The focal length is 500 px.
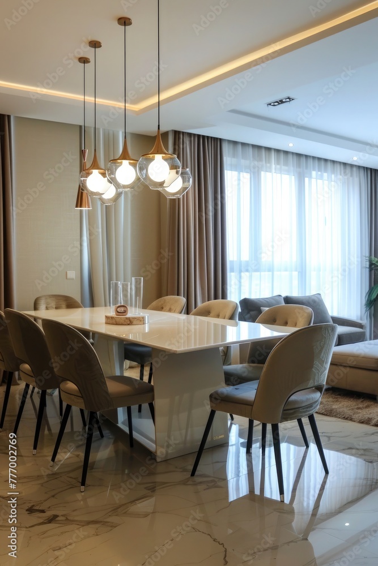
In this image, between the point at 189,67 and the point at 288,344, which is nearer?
the point at 288,344

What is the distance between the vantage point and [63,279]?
514 cm

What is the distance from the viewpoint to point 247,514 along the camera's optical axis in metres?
2.20

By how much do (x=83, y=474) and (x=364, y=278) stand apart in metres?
6.67

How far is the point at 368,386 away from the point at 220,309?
139 cm

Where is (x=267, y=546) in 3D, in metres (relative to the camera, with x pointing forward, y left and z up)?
(1.95, -0.31, -1.03)

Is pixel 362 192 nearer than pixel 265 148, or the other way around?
pixel 265 148

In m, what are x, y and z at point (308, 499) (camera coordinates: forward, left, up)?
(2.35, -0.56, -1.02)

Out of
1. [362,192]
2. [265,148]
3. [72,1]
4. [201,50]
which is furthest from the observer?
[362,192]

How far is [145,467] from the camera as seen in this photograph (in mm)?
2717

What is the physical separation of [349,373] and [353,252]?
13.8 feet

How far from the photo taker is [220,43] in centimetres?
348

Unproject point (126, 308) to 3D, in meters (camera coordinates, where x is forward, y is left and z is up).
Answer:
(3.21, 0.41, -0.16)

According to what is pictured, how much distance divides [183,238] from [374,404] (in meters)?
2.66

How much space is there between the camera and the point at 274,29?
3273 millimetres

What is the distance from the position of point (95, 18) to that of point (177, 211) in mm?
2563

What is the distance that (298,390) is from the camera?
235 cm

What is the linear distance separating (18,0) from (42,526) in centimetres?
285

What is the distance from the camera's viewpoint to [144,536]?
202 centimetres

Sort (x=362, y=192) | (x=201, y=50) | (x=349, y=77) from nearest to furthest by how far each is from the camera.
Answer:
(x=201, y=50), (x=349, y=77), (x=362, y=192)

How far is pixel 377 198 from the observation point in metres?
8.16

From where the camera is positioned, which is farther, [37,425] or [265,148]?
[265,148]

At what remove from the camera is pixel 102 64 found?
384cm
